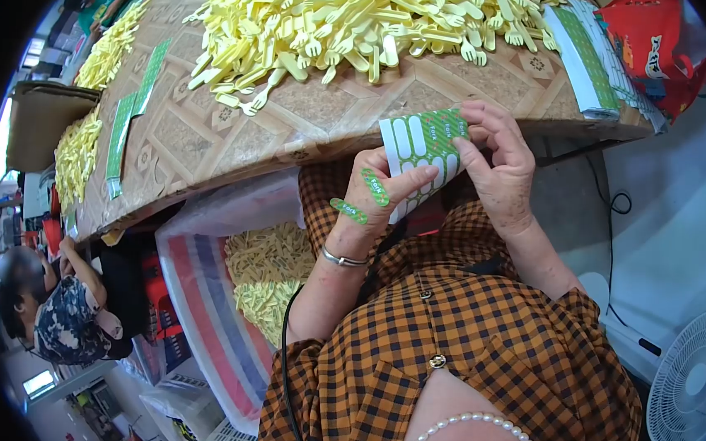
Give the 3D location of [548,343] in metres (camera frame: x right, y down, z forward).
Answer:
(0.168, 0.105, 0.154)

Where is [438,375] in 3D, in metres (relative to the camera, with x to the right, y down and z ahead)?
(0.070, 0.128, 0.175)

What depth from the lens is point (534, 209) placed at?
104.6cm

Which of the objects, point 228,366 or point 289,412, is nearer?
point 289,412

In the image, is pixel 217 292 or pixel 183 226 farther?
pixel 217 292

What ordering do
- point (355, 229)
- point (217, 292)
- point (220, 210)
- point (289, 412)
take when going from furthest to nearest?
point (217, 292), point (220, 210), point (355, 229), point (289, 412)

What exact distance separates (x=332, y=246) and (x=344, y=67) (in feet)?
0.898

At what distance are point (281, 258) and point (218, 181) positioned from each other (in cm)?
65.2

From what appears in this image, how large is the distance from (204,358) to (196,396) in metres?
0.763

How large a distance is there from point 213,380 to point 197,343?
0.485 feet

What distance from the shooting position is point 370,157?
269mm

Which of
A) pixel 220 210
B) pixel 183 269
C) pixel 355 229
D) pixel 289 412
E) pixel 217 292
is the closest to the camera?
pixel 289 412

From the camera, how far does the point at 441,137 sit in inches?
9.64

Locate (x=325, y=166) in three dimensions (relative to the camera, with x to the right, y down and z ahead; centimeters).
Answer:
(-5.5, -10.6, 50.0)

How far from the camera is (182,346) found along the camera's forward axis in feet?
4.164

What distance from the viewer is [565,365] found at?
0.422 feet

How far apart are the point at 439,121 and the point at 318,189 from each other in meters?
0.316

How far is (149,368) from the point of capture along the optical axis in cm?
91.4

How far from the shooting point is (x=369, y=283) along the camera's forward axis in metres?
0.417

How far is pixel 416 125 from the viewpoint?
0.797 feet

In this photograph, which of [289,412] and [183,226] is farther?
[183,226]

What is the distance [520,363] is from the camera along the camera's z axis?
158mm

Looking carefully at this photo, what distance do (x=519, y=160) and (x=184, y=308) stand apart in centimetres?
99.6
